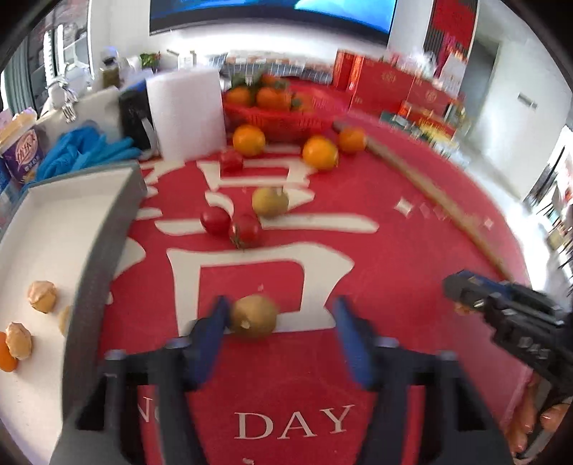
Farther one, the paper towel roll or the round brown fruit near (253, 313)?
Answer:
The paper towel roll, it's more distant.
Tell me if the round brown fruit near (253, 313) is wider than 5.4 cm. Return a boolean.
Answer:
false
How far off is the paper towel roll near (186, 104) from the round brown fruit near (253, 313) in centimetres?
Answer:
19.7 cm
